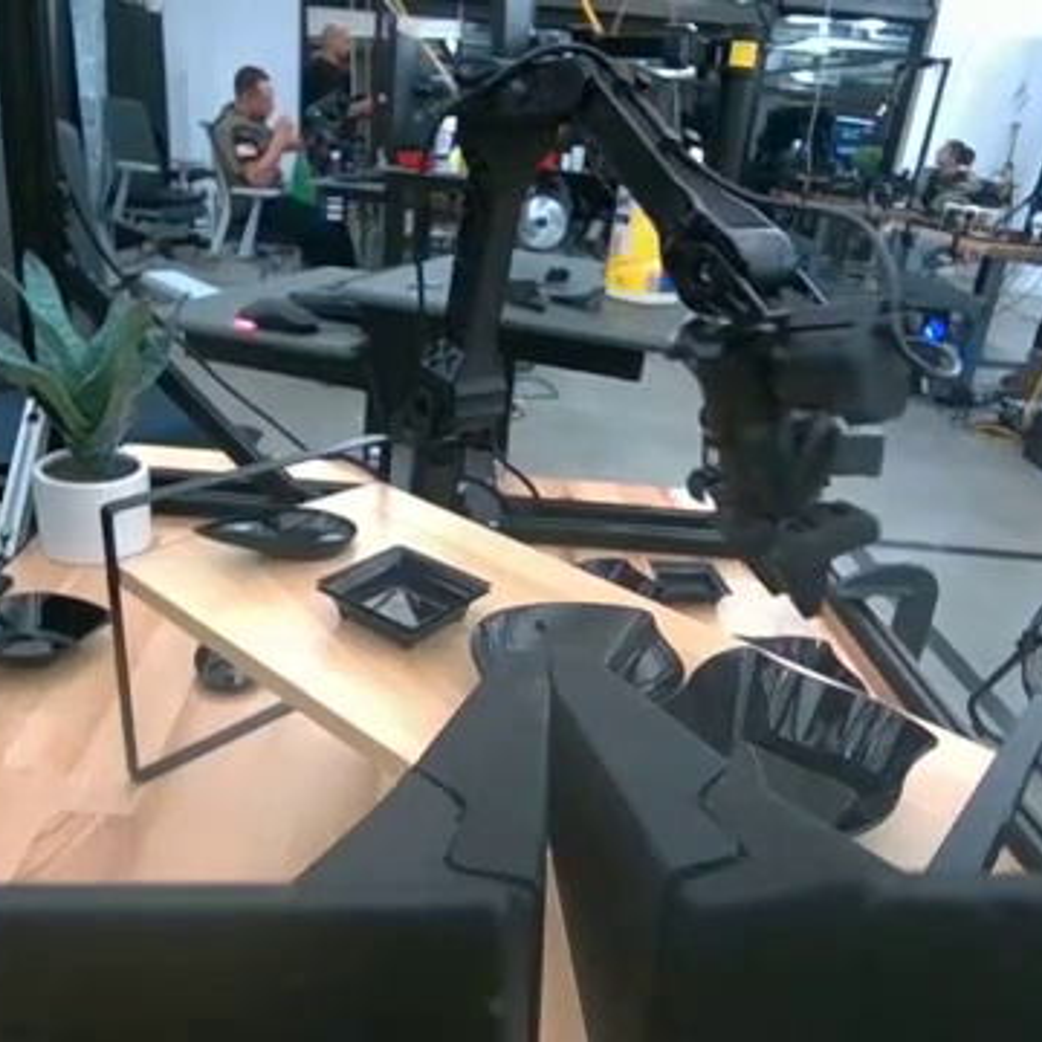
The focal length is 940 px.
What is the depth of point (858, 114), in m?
4.889
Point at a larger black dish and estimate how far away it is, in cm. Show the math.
Pixel: (603, 626)
Opposite edges: (475, 630), (678, 658)
Apparent size = sqrt((678 - 475)**2 + (658 - 630)**2) = 205 px
Physical size ~ 8.8 cm
Depth = focal length * physical size / apparent size = 940 * 8.8 / 205 = 40.4 cm
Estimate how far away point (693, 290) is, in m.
0.613
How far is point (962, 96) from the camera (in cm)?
468.4
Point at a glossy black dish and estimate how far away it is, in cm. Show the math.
Pixel: (835, 748)
Opposite edges: (718, 657), (898, 792)
Apparent size = sqrt((898 - 718)**2 + (792 - 657)**2) = 225 px
Physical size ~ 8.7 cm
Depth = focal length * physical size / apparent size = 940 * 8.7 / 225 = 36.3 cm
